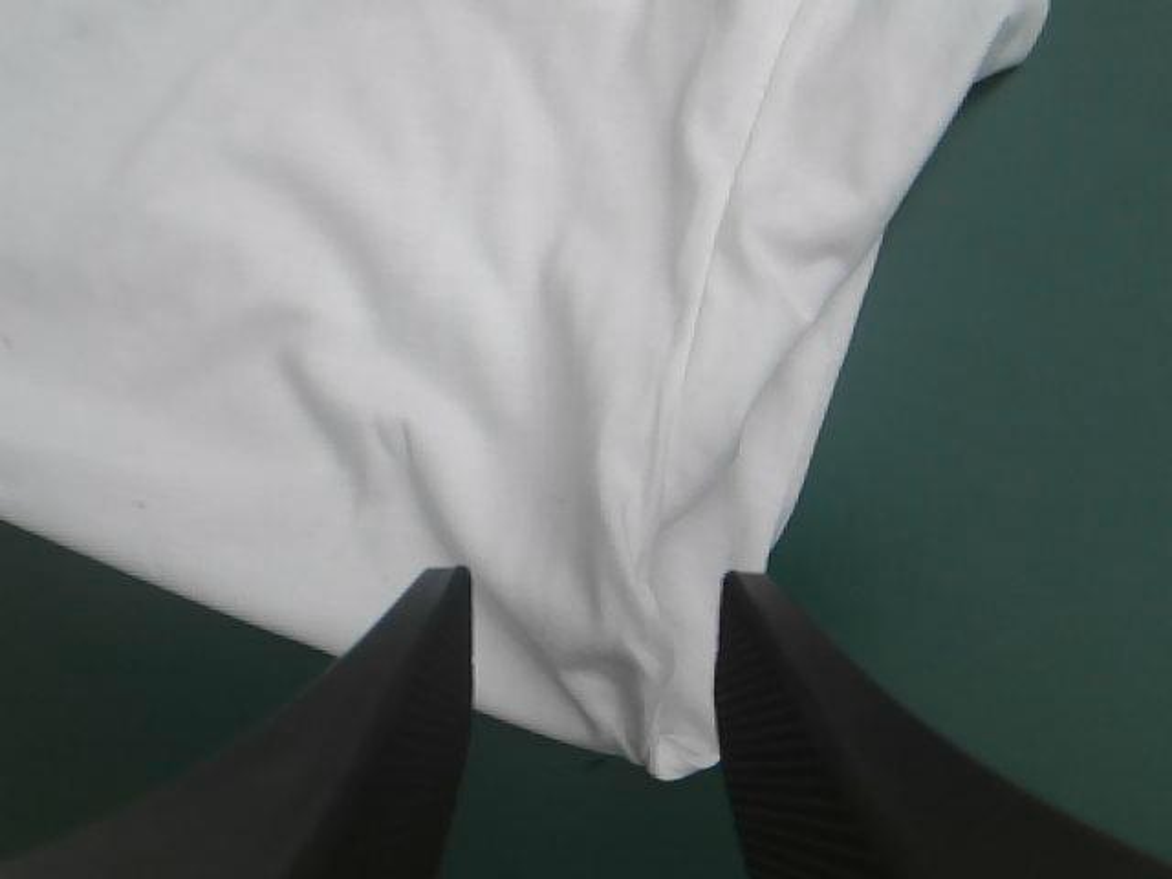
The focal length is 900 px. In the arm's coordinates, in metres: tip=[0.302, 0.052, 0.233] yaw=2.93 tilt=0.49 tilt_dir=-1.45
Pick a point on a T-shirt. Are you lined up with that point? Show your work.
T-shirt: at (389, 288)
Spot straight below the gripper: (671, 558)
Error right in the picture ≈ -0.092 m
Error up in the picture ≈ 0.082 m
Picture right, in the arm's axes = (cos(yaw), sin(yaw)) = (cos(2.93), sin(2.93)) = (-0.978, 0.210)
Picture up, in the arm's axes = (-sin(yaw), cos(yaw)) = (-0.210, -0.978)
Move = error right × picture right + error up × picture up = -0.092 × (-0.978, 0.210) + 0.082 × (-0.210, -0.978) = (0.073, -0.100) m
Target = tip + move = (0.302, 0.052) + (0.073, -0.100) = (0.375, -0.048) m
Distance to move = √(0.073² + (-0.100)²) = 0.124 m
Lined up (within 0.02 m)? 0.124 ≥ 0.02, so no
